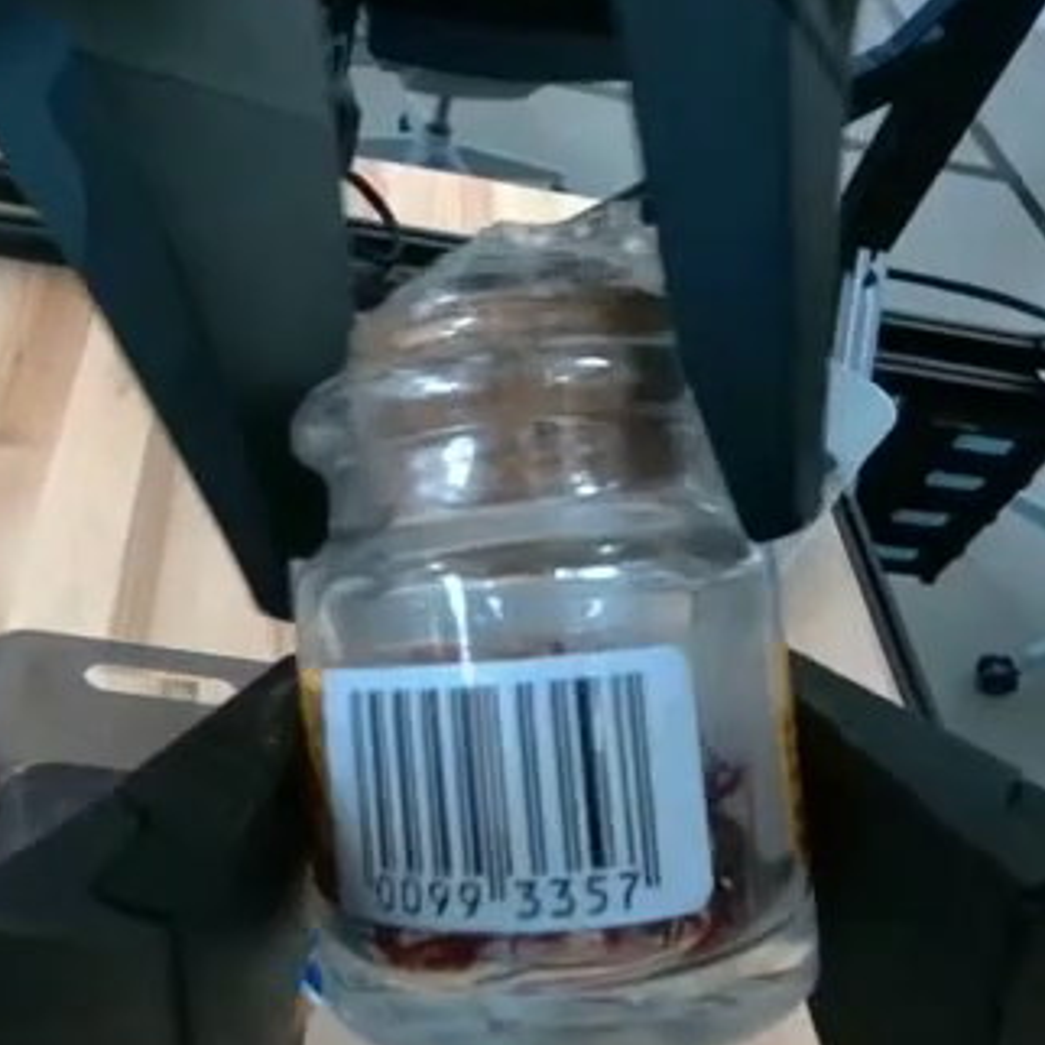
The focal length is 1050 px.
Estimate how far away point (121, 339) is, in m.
0.093
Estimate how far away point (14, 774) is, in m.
0.419
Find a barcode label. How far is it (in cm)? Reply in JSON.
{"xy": [514, 764], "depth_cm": 7.2}
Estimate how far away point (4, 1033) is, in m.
0.040
